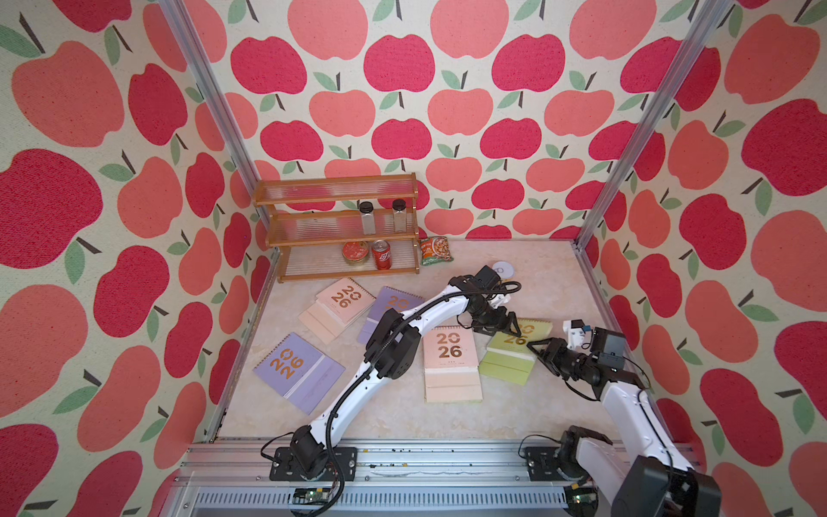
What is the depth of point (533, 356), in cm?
81.1
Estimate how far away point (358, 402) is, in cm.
65.5
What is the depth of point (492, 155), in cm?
101.3
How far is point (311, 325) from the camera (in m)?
0.996
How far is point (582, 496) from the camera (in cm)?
73.4
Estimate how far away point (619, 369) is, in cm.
63.1
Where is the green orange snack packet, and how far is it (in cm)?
(434, 249), 116.8 cm
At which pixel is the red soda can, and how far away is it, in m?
(382, 252), 1.048 m
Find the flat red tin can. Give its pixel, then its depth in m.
(353, 253), 1.130 m
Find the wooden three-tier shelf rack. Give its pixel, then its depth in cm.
(331, 228), 118.4 cm
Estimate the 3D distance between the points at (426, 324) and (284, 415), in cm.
48.1
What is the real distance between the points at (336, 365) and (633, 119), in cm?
111.1
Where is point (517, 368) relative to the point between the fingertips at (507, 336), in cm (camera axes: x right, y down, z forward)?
-0.2, 6.3, -9.9
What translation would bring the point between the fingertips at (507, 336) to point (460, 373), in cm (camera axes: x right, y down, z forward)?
-14.6, 9.1, -5.2
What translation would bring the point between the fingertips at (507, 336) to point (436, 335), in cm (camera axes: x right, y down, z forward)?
-20.9, -0.1, 1.2
